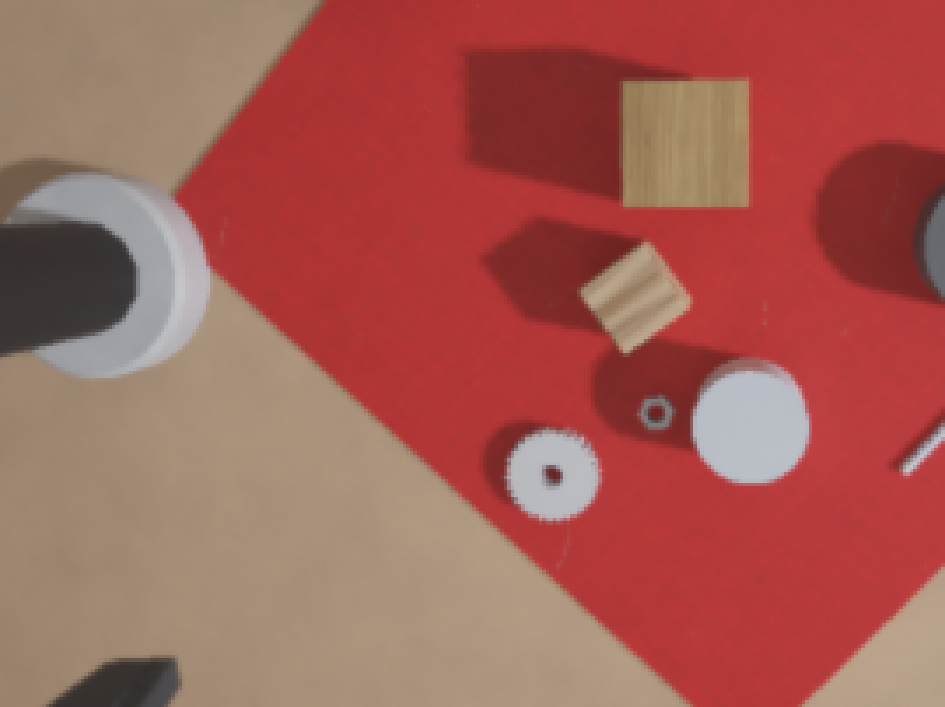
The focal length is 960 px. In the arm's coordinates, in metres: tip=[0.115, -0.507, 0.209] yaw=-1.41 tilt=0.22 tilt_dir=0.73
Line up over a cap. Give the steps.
Cap: pixel (750, 421)
Going straight down, the gripper lands at: (707, 311)
Error right in the picture ≈ 0.016 m
Error up in the picture ≈ -0.040 m
Picture right, in the arm's axes = (cos(yaw), sin(yaw)) = (cos(-1.41), sin(-1.41)) = (0.160, -0.987)
Picture up, in the arm's axes = (-sin(yaw), cos(yaw)) = (0.987, 0.160)
Move = error right × picture right + error up × picture up = 0.016 × (0.160, -0.987) + (-0.040) × (0.987, 0.160) = (-0.037, -0.022) m
New position = tip + move = (0.115, -0.507) + (-0.037, -0.022) = (0.078, -0.529) m
Length of the move = √((-0.037)² + (-0.022)²) = 0.043 m
Lined up already (within 0.02 m)? 0.043 ≥ 0.02, so no
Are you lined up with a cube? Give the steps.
Cube: pixel (684, 141)
Going straight down, the gripper lands at: (707, 311)
Error right in the picture ≈ -0.005 m
Error up in the picture ≈ 0.069 m
Picture right, in the arm's axes = (cos(yaw), sin(yaw)) = (cos(-1.41), sin(-1.41)) = (0.160, -0.987)
Picture up, in the arm's axes = (-sin(yaw), cos(yaw)) = (0.987, 0.160)
Move = error right × picture right + error up × picture up = -0.005 × (0.160, -0.987) + 0.069 × (0.987, 0.160) = (0.067, 0.016) m
New position = tip + move = (0.115, -0.507) + (0.067, 0.016) = (0.182, -0.491) m
Length of the move = √(0.067² + 0.016²) = 0.069 m
Lined up (within 0.02 m)? 0.069 ≥ 0.02, so no
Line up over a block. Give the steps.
Block: pixel (635, 295)
Going straight down, the gripper lands at: (707, 311)
Error right in the picture ≈ -0.027 m
Error up in the picture ≈ 0.010 m
Picture right, in the arm's axes = (cos(yaw), sin(yaw)) = (cos(-1.41), sin(-1.41)) = (0.160, -0.987)
Picture up, in the arm's axes = (-sin(yaw), cos(yaw)) = (0.987, 0.160)
Move = error right × picture right + error up × picture up = -0.027 × (0.160, -0.987) + 0.010 × (0.987, 0.160) = (0.006, 0.028) m
New position = tip + move = (0.115, -0.507) + (0.006, 0.028) = (0.121, -0.479) m
Length of the move = √(0.006² + 0.028²) = 0.029 m
Lined up already (within 0.02 m)? 0.029 ≥ 0.02, so no
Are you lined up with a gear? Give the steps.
Gear: pixel (565, 460)
Going straight down, the gripper lands at: (707, 311)
Error right in the picture ≈ -0.063 m
Error up in the picture ≈ -0.061 m
Picture right, in the arm's axes = (cos(yaw), sin(yaw)) = (cos(-1.41), sin(-1.41)) = (0.160, -0.987)
Picture up, in the arm's axes = (-sin(yaw), cos(yaw)) = (0.987, 0.160)
Move = error right × picture right + error up × picture up = -0.063 × (0.160, -0.987) + (-0.061) × (0.987, 0.160) = (-0.070, 0.052) m
New position = tip + move = (0.115, -0.507) + (-0.070, 0.052) = (0.045, -0.455) m
Length of the move = √((-0.070)² + 0.052²) = 0.087 m
Lined up (within 0.02 m)? 0.087 ≥ 0.02, so no
